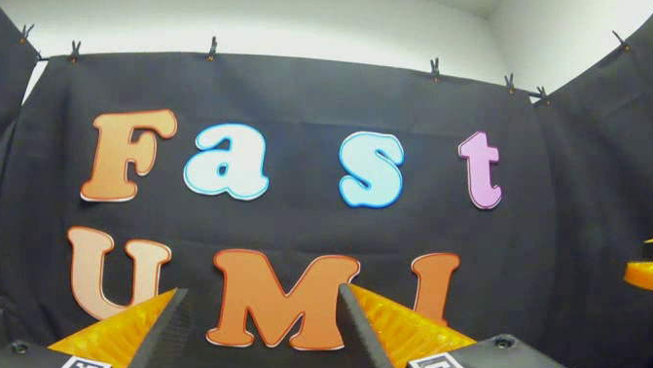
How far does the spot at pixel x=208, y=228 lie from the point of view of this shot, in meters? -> Somewhere near 0.510 m.
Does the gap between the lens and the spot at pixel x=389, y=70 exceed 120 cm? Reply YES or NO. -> NO.
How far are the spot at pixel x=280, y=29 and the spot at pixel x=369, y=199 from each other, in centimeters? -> About 54.3 cm, straight-line.
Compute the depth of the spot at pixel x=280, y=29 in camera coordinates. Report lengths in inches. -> The camera is 28.3 in from the spot at pixel x=280, y=29.
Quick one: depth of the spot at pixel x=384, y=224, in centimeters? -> Its depth is about 57.5 cm.
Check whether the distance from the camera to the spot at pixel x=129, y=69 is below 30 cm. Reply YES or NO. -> NO.
